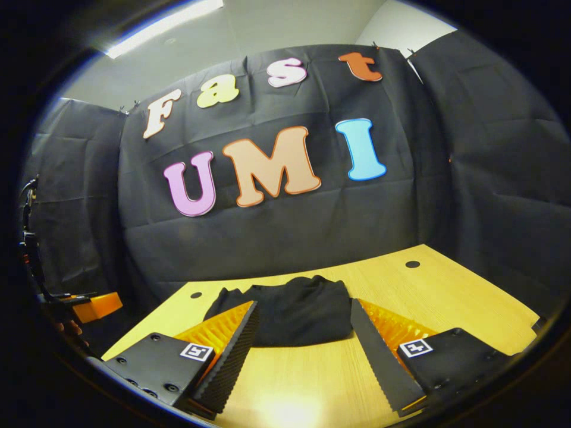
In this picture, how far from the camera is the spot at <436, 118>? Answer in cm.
64.7 centimeters

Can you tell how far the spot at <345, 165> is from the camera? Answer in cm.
73.5 centimeters

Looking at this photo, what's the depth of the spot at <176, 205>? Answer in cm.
83.1 centimeters

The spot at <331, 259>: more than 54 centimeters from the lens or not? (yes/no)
yes

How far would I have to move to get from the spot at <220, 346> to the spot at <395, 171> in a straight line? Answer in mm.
844 millimeters

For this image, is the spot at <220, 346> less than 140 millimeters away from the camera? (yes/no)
yes

